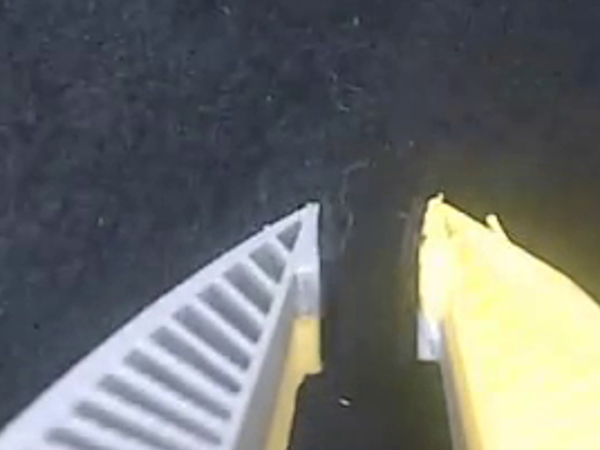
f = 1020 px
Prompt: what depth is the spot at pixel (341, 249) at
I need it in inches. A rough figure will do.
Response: 6 in

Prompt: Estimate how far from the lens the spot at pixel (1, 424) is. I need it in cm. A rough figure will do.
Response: 15 cm

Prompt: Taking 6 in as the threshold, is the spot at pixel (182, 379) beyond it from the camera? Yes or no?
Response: no

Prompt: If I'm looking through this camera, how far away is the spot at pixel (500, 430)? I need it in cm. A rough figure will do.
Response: 10 cm

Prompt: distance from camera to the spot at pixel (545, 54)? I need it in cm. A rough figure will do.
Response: 16 cm

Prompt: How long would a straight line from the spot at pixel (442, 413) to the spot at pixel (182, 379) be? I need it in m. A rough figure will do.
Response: 0.07 m

